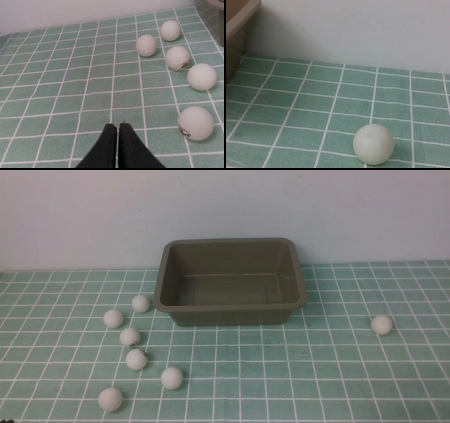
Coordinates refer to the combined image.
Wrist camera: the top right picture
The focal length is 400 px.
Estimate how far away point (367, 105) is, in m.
0.501
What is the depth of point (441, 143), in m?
0.444
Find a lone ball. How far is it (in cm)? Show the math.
Position in the image: (374, 144)
Endpoints: (358, 159), (388, 129)
Apparent size = √((388 - 358)² + (159 - 129)²) = 42 px
Real size ≈ 4.1 cm
Distance = focal length × real size / apparent size = 400 × 4.1 / 42 = 39.0 cm
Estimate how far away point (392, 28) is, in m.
0.569
